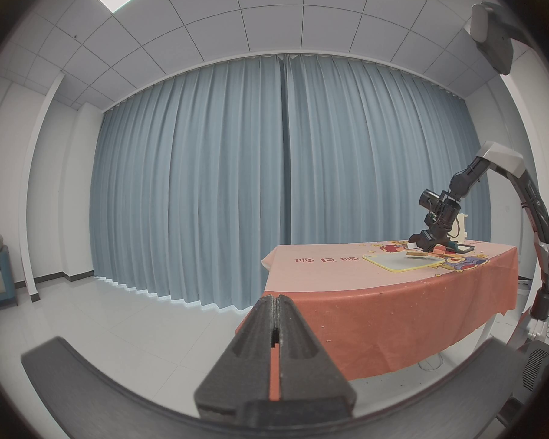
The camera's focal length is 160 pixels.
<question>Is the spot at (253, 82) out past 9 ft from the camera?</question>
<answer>No.</answer>
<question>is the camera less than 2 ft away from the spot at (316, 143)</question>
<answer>No.</answer>
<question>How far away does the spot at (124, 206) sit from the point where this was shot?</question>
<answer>Approx. 4.6 ft.</answer>
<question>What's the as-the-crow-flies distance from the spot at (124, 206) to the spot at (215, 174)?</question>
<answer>Approx. 4.2 ft.</answer>
